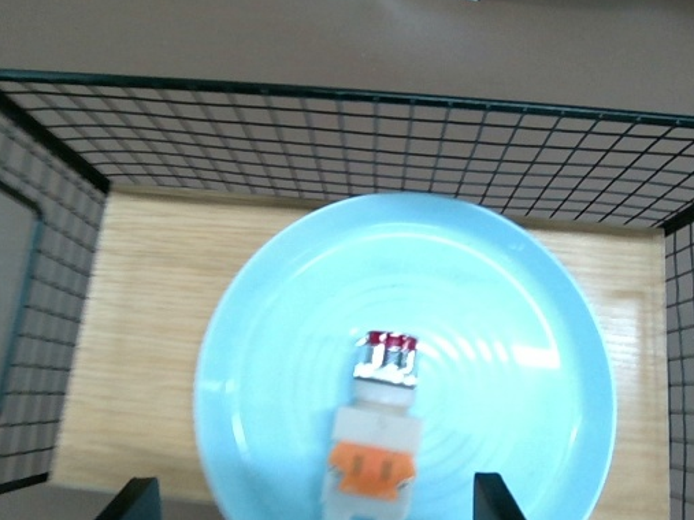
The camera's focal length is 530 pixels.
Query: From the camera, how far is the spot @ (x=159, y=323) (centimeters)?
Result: 26
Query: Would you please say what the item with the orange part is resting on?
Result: The light blue plate.
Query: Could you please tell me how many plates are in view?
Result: Just one.
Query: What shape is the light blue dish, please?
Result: The light blue dish is round.
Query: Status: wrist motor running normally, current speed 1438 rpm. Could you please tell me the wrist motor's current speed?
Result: The wrist motor's current speed is 1438 rpm.
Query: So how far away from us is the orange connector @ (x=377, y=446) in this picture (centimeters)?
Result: 21
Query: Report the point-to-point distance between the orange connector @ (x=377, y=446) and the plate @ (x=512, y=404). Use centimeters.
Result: 7
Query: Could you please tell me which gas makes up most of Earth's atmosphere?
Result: Nitrogen makes up most of Earth's atmosphere.
